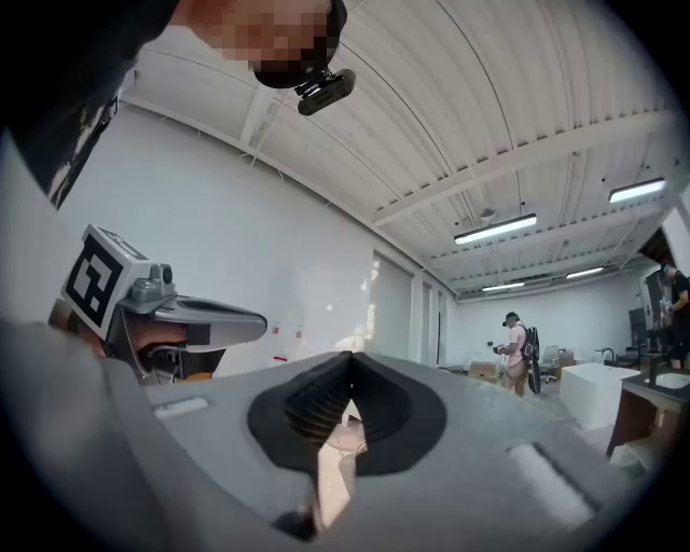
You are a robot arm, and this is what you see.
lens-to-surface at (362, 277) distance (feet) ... 7.7
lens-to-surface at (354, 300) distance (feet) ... 7.1
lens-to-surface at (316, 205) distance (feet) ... 6.6
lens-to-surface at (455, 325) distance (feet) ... 15.0
